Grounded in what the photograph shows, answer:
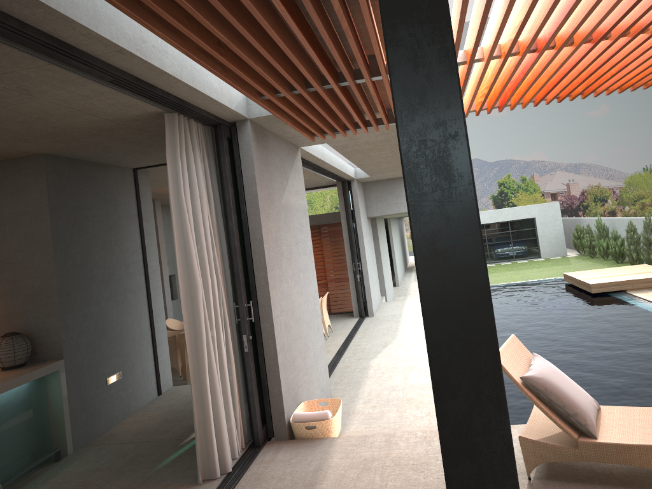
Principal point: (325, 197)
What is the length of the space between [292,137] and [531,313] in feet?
23.1

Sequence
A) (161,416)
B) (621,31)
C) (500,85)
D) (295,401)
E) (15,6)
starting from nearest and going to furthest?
(15,6) → (621,31) → (500,85) → (295,401) → (161,416)

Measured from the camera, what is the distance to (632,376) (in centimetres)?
656

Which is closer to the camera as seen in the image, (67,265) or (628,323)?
(67,265)

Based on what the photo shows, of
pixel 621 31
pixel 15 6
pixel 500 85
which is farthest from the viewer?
pixel 500 85

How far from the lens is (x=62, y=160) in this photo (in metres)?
5.92

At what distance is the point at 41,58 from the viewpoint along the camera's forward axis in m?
3.05

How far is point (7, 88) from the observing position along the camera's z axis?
352 cm

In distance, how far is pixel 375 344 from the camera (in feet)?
33.1

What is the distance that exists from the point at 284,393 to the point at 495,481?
4.49m

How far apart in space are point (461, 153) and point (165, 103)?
11.7 ft

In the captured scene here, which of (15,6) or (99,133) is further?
(99,133)

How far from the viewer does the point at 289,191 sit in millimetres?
6498

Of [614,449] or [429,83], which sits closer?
[429,83]

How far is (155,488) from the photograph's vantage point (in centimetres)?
438

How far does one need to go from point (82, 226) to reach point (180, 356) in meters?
4.17

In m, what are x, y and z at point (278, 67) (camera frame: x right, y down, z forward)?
(-0.27, -0.73, 3.15)

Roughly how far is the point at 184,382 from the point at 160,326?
190 cm

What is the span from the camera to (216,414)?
14.8ft

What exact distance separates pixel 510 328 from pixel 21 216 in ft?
26.1

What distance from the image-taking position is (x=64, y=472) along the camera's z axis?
4979 mm

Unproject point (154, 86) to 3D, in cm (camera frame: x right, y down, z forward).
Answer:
(-117, -75, 385)

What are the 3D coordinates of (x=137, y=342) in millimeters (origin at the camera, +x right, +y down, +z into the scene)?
(-2305, 1784, 6893)
